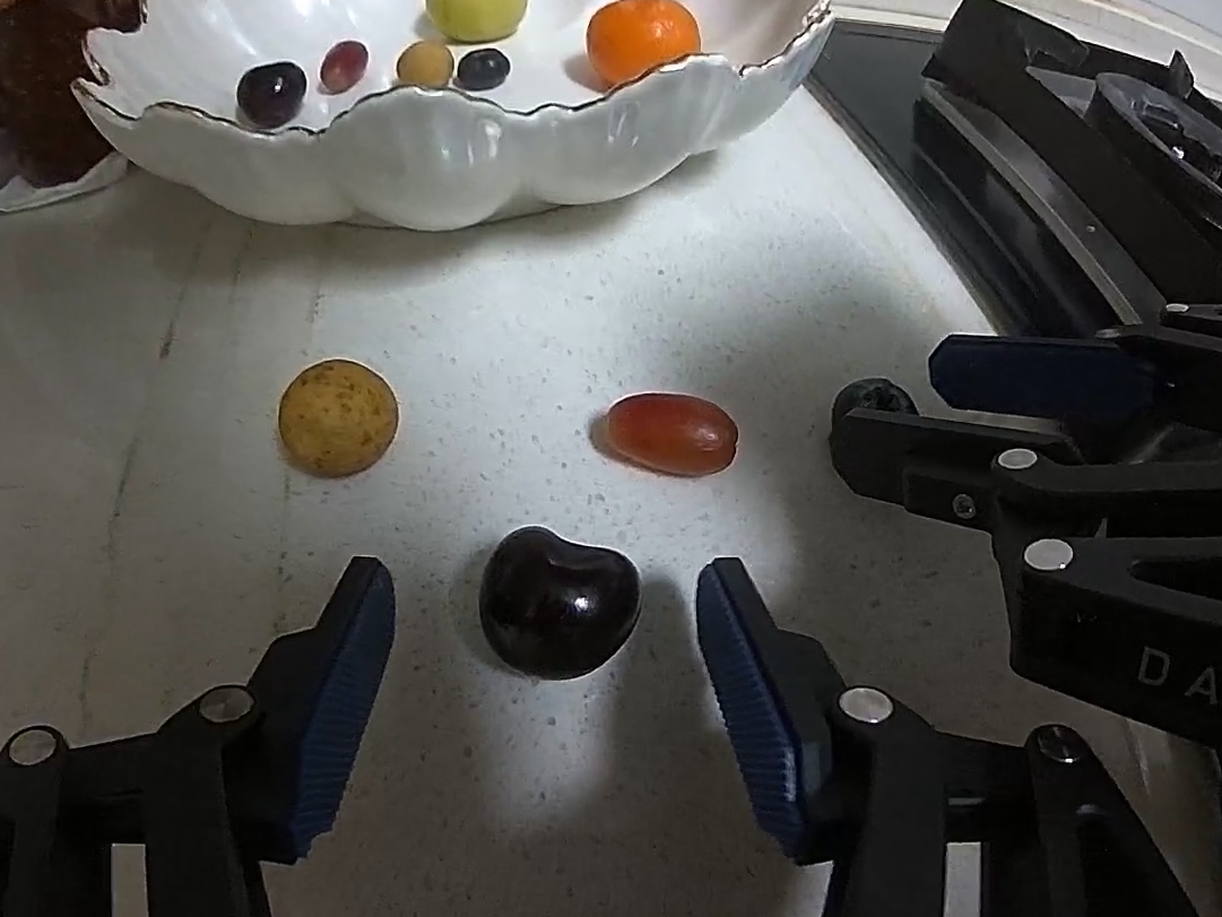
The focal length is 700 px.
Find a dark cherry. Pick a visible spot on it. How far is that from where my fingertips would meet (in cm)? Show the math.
Where the fingertips would meet: at (542, 574), depth ≈ 13.1 cm
Dark cherry: at (561, 605), depth ≈ 11.6 cm
Forward = object depth - fingertip depth = 11.6 - 13.1 = -1.5 cm
Right of the fingertips ≈ 0.3 cm
Down from the fingertips ≈ 0.2 cm
Total distance = √(forward² + right² + down²) = √((-1.5)² + 0.3² + 0.2²) = 1.5 cm
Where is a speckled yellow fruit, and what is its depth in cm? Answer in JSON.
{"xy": [338, 415], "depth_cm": 14.5}
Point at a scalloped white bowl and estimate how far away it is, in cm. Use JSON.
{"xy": [440, 170], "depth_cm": 15.4}
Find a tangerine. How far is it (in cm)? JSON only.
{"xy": [643, 40], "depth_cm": 23.6}
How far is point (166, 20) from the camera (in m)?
0.238
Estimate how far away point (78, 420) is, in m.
0.173
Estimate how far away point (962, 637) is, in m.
0.126
